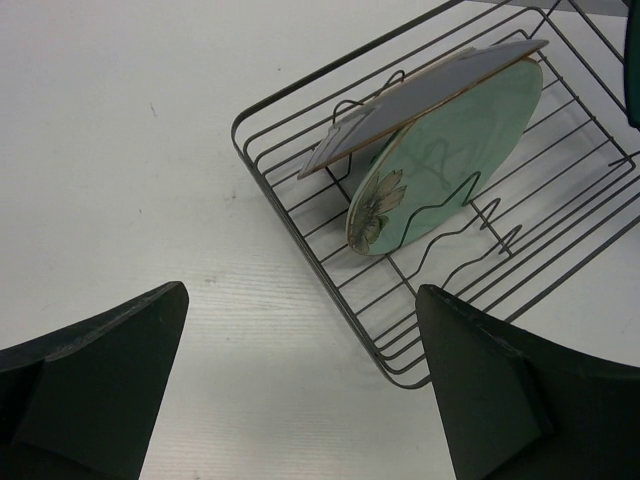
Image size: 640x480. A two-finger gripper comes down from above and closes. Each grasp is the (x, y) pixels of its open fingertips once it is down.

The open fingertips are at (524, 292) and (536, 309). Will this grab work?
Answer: Yes

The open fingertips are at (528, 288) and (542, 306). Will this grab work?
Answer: Yes

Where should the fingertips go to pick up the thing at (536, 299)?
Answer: [[523, 289], [539, 312]]

